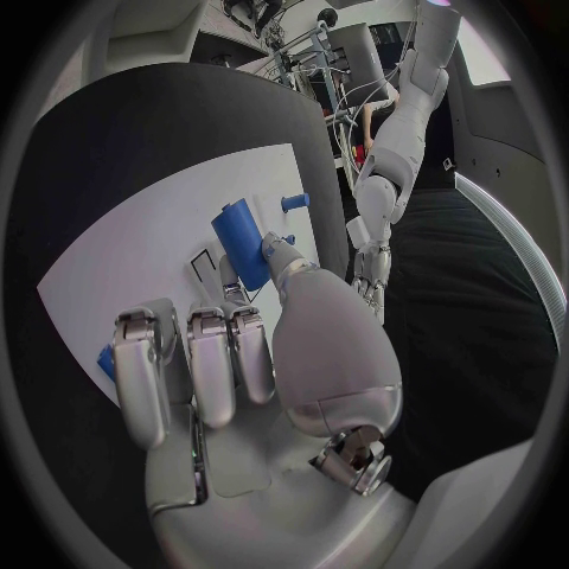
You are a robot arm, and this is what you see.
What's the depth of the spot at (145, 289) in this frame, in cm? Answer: Around 10.0 cm
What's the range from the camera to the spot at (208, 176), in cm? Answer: Around 14.2 cm
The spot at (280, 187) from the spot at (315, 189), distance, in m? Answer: Around 0.177 m
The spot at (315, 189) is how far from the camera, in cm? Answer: Around 37.6 cm
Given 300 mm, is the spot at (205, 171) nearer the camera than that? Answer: Yes
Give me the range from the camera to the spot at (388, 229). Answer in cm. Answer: Around 27.6 cm
